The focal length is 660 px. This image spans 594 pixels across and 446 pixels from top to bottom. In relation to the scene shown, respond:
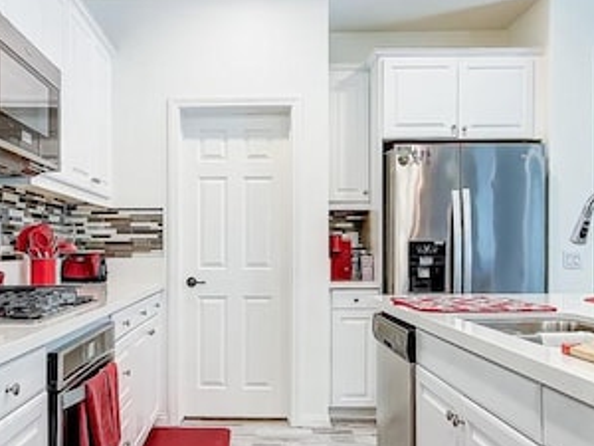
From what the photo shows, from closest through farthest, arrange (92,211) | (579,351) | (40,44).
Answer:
(579,351), (40,44), (92,211)

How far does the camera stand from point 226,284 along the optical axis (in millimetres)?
4280

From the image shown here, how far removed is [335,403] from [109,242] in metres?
1.77

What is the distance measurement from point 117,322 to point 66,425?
84 cm

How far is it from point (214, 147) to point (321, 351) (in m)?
1.50

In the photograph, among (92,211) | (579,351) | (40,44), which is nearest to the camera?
(579,351)

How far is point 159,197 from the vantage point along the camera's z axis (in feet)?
13.5

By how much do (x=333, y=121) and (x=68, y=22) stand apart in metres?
1.98

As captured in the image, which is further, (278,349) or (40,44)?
(278,349)

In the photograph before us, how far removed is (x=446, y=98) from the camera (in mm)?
4404

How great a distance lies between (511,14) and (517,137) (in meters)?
0.96

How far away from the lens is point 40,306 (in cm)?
191

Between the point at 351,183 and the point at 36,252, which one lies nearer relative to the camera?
the point at 36,252

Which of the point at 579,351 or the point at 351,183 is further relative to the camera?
the point at 351,183

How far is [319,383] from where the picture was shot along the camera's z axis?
13.5ft

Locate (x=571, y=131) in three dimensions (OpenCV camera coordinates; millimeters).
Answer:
(1663, -544, 4360)

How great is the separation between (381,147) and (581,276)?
149 centimetres

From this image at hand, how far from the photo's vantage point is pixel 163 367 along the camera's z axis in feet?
12.9

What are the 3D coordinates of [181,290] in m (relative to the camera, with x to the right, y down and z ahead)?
(-0.75, 0.44, 4.15)

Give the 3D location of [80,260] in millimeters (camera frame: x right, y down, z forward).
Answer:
(-1239, 214, 3610)

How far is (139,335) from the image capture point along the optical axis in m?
3.09

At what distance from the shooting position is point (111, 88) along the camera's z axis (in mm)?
4103

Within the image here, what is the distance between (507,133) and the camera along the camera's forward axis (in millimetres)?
4443
